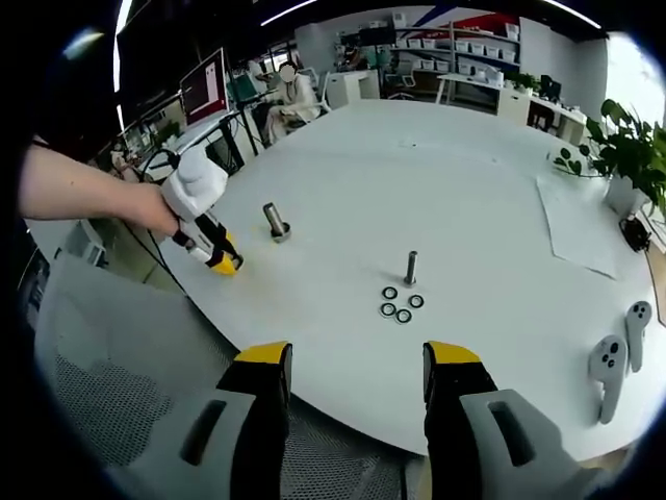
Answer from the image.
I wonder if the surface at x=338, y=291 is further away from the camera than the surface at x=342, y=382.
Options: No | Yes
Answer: Yes
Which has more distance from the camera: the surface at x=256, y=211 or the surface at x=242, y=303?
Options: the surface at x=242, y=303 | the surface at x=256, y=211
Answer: the surface at x=256, y=211
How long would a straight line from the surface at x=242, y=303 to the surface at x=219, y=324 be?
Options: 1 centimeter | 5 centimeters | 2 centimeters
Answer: 5 centimeters
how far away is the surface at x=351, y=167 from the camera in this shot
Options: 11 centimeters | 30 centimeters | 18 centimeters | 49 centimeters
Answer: 49 centimeters
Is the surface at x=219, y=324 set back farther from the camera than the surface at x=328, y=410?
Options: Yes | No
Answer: Yes
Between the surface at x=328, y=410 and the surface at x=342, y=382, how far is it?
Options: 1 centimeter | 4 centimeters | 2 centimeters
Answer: 4 centimeters
